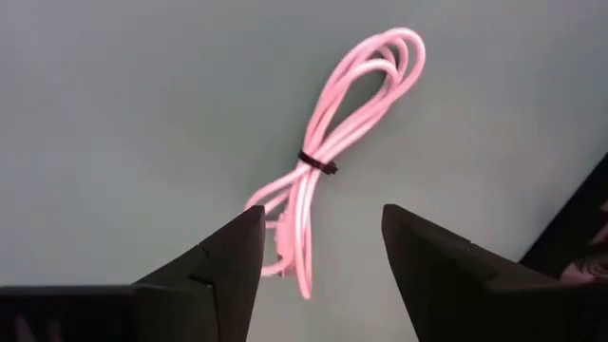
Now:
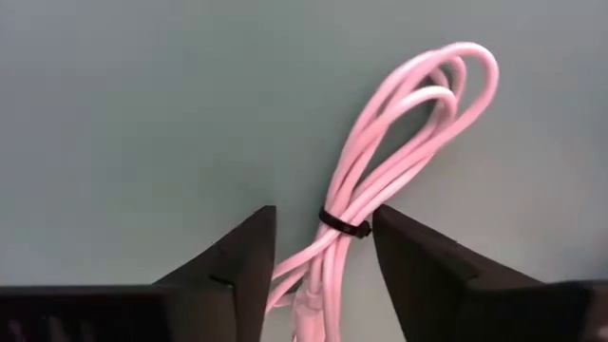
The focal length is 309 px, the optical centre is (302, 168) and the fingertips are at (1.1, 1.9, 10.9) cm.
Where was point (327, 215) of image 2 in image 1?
[302, 153]
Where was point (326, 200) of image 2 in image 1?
[304, 139]
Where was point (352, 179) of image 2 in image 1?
[322, 127]
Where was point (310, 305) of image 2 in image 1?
[286, 220]
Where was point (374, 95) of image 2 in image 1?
[339, 64]
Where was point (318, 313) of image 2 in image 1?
[292, 224]
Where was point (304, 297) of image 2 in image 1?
[283, 216]
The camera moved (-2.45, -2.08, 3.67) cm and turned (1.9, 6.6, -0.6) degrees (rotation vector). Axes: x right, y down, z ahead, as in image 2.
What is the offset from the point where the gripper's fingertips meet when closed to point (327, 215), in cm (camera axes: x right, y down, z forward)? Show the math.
Same point in image 1: (302, 153)
Lens distortion: small
Corrected for the turn = (302, 153) rotated by (-1.9, -6.6, 0.6) degrees = (266, 163)
Parallax in x = 266 - 327 = -61 px
Pixels from centre = 266 - 302 = -36 px
Depth = (focal length * move right - pixels from centre * move ahead) / parallax = (309 * (-2.45) - (-36) * 3.67) / (-61) = (-757.05 - (-132.12)) / (-61) = -624.93 / (-61) = 10.2 cm
Right of the camera = (x - centre x) * depth / focal length = (327 - 302) * 10.2 / 309 = 0.8 cm
Down from the camera = (y - centre y) * depth / focal length = (215 - 168) * 10.2 / 309 = 1.6 cm
From the fingertips = (right, down, depth) - fingertips = (0.8, 1.6, 10.2) - (1.1, 1.9, 10.9) = (-0.3, -0.3, -0.7) cm
Between the fingers? yes
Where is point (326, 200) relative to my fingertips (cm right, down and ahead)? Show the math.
Same point in image 1: (304, 139)
Lens distortion: small
Corrected for the turn = (304, 139) rotated by (-1.9, -6.6, 0.6) degrees = (269, 149)
Parallax in x = 269 - 326 = -57 px
Pixels from centre = 269 - 302 = -33 px
Depth = (focal length * move right - pixels from centre * move ahead) / parallax = (309 * (-2.45) - (-33) * 3.67) / (-57) = (-757.05 - (-121.11)) / (-57) = -635.94 / (-57) = 11.2 cm
Right of the camera = (x - centre x) * depth / focal length = (326 - 302) * 11.2 / 309 = 0.9 cm
Down from the camera = (y - centre y) * depth / focal length = (200 - 168) * 11.2 / 309 = 1.2 cm
From the fingertips = (right, down, depth) - fingertips = (0.9, 1.2, 11.2) - (1.1, 1.9, 10.9) = (-0.2, -0.7, 0.3) cm
Between the fingers? yes
